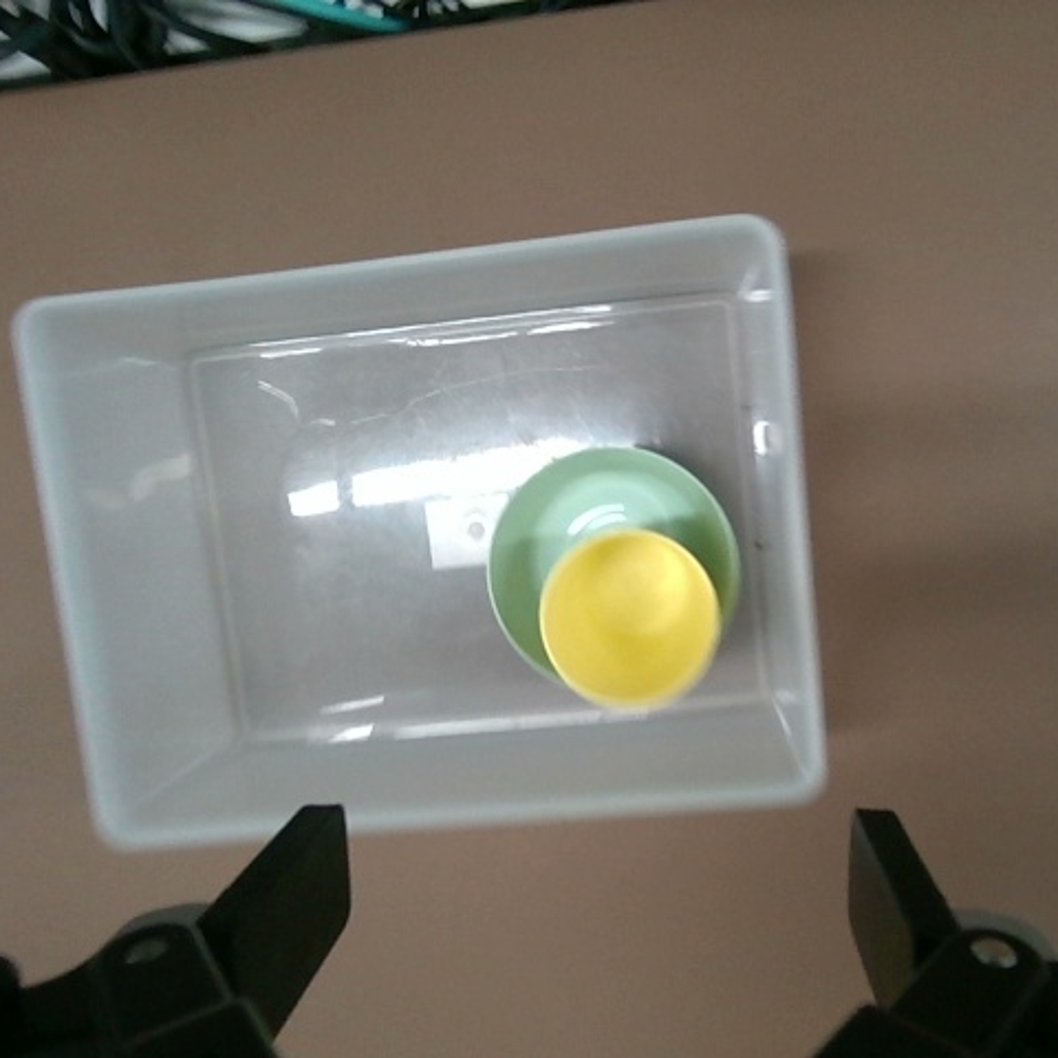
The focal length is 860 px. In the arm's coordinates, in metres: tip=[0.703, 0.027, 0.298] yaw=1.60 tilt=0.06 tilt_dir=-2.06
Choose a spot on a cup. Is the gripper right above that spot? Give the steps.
Cup: pixel (629, 618)
Spot straight below the gripper: (656, 654)
Error right in the picture ≈ -0.013 m
Error up in the picture ≈ 0.015 m
Picture right, in the arm's axes = (cos(yaw), sin(yaw)) = (cos(1.60), sin(1.60)) = (-0.029, 1.000)
Picture up, in the arm's axes = (-sin(yaw), cos(yaw)) = (-1.000, -0.029)
Move = error right × picture right + error up × picture up = -0.013 × (-0.029, 1.000) + 0.015 × (-1.000, -0.029) = (-0.015, -0.013) m
Goal = tip + move = (0.703, 0.027) + (-0.015, -0.013) = (0.688, 0.014) m
Distance to move = √((-0.015)² + (-0.013)²) = 0.01985 m
Lined up (within 0.02 m)? 0.01985 < 0.02, so yes
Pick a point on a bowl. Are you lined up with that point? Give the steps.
Bowl: pixel (583, 505)
Spot straight below the gripper: (656, 654)
Error right in the picture ≈ -0.042 m
Error up in the picture ≈ 0.064 m
Picture right, in the arm's axes = (cos(yaw), sin(yaw)) = (cos(1.60), sin(1.60)) = (-0.029, 1.000)
Picture up, in the arm's axes = (-sin(yaw), cos(yaw)) = (-1.000, -0.029)
Move = error right × picture right + error up × picture up = -0.042 × (-0.029, 1.000) + 0.064 × (-1.000, -0.029) = (-0.063, -0.044) m
Goal = tip + move = (0.703, 0.027) + (-0.063, -0.044) = (0.640, -0.017) m
Distance to move = √((-0.063)² + (-0.044)²) = 0.077 m
Lined up (within 0.02 m)? 0.077 ≥ 0.02, so no
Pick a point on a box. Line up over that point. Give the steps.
Box: pixel (73, 576)
Spot straight below the gripper: (656, 654)
Error right in the picture ≈ -0.254 m
Error up in the picture ≈ 0.039 m
Picture right, in the arm's axes = (cos(yaw), sin(yaw)) = (cos(1.60), sin(1.60)) = (-0.029, 1.000)
Picture up, in the arm's axes = (-sin(yaw), cos(yaw)) = (-1.000, -0.029)
Move = error right × picture right + error up × picture up = -0.254 × (-0.029, 1.000) + 0.039 × (-1.000, -0.029) = (-0.032, -0.255) m
Goal = tip + move = (0.703, 0.027) + (-0.032, -0.255) = (0.671, -0.228) m
Distance to move = √((-0.032)² + (-0.255)²) = 0.257 m
Lined up before the move (within 0.02 m)? 0.257 ≥ 0.02, so no
